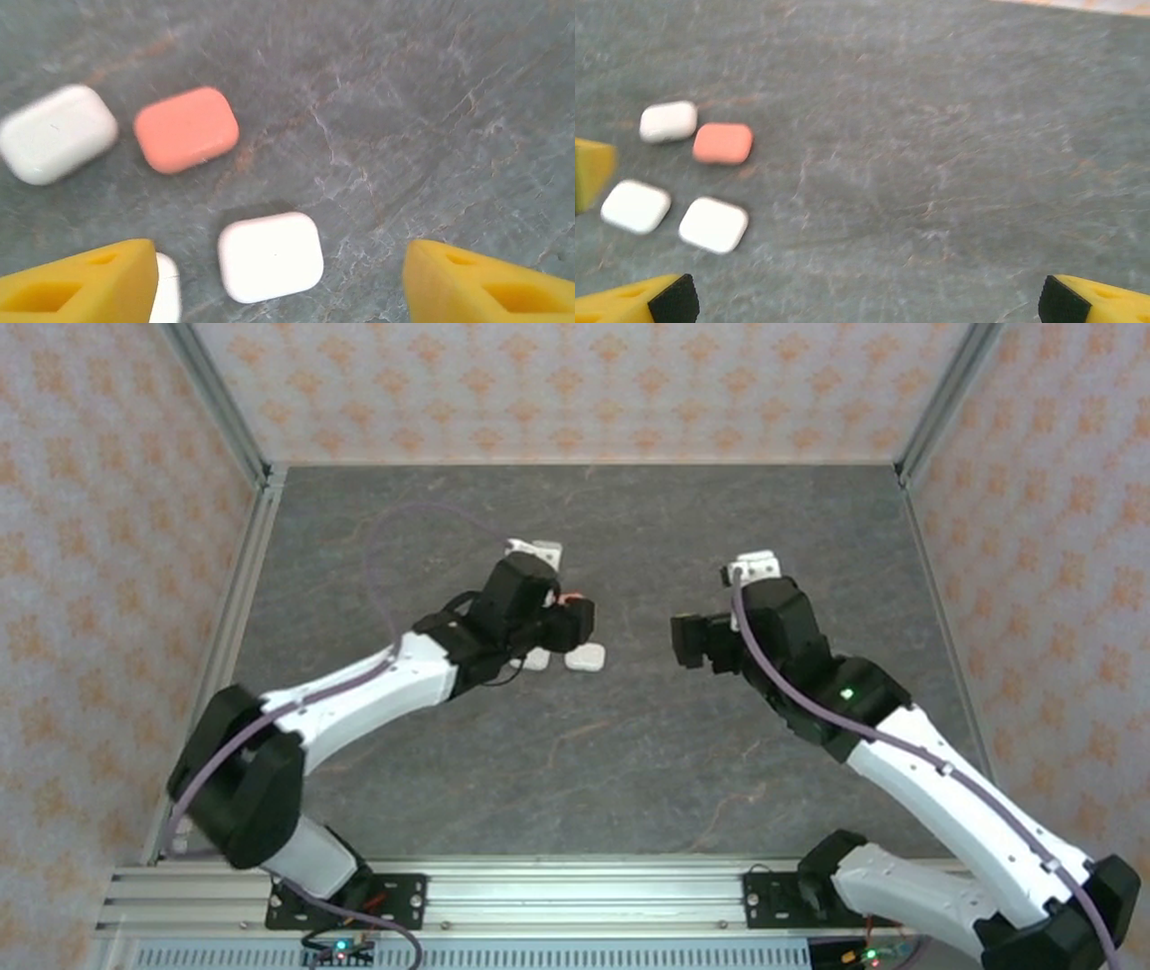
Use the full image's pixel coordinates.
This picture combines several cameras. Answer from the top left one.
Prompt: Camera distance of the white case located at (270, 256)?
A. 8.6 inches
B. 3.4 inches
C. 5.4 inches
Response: A.

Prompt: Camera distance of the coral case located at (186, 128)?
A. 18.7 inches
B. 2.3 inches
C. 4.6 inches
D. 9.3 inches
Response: D.

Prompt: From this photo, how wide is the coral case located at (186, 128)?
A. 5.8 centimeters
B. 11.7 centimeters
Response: A.

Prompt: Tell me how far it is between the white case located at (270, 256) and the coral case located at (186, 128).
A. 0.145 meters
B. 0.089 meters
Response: B.

